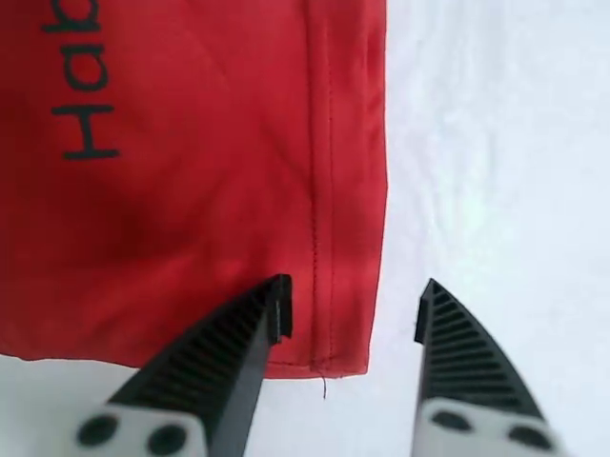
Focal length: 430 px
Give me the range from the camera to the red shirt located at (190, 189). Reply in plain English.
The camera's distance to the red shirt located at (190, 189) comes out to 13.5 centimeters.
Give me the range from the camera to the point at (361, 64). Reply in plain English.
The camera's distance to the point at (361, 64) comes out to 12.5 centimeters.
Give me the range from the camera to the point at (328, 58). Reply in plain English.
The camera's distance to the point at (328, 58) comes out to 12.3 centimeters.
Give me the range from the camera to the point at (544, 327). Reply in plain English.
The camera's distance to the point at (544, 327) comes out to 18.1 centimeters.
